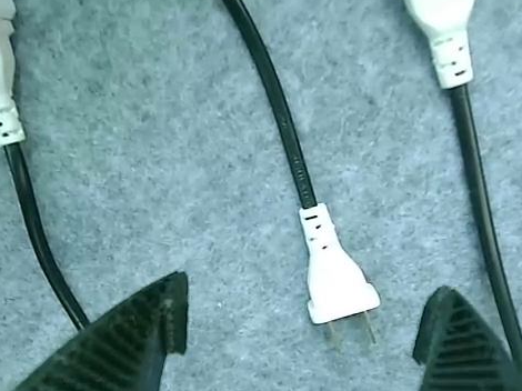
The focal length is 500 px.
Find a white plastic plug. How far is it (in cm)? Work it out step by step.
Location: (340, 291)
Opposite edges: (315, 206), (347, 316)
Size in the image = √((347 − 315)² + (316 − 206)²) = 115 px
Real size ≈ 3.9 cm
Distance = focal length × real size / size in the image = 500 × 3.9 / 115 = 17.0 cm
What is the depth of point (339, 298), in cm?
17.2
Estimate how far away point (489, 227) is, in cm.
17.1
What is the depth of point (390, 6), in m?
0.163
